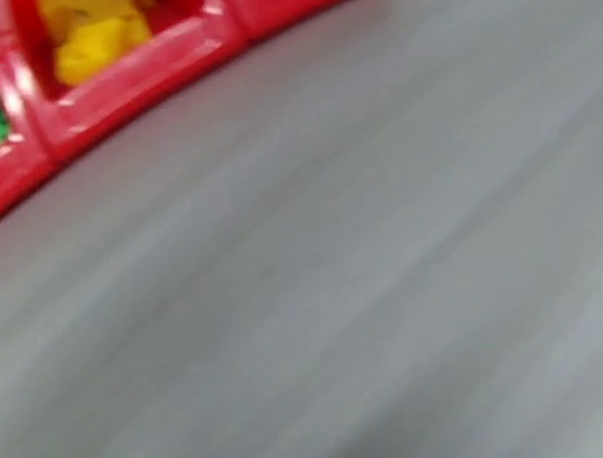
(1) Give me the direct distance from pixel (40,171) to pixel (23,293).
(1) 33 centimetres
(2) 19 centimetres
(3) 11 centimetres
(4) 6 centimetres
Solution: (4) 6 centimetres
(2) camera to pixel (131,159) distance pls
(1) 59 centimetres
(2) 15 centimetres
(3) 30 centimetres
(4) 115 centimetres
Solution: (3) 30 centimetres
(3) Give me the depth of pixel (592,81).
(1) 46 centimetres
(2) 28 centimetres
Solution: (2) 28 centimetres
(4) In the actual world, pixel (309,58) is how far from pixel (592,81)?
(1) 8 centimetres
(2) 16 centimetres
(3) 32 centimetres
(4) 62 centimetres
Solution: (2) 16 centimetres
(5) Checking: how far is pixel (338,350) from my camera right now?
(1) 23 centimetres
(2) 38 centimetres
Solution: (1) 23 centimetres
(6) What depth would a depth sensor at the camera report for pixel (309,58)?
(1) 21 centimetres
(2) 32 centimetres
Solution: (2) 32 centimetres
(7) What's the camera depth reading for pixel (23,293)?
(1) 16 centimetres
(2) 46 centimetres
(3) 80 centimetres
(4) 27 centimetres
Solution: (4) 27 centimetres
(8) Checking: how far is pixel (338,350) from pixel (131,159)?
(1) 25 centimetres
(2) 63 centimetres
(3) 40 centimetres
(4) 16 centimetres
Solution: (4) 16 centimetres
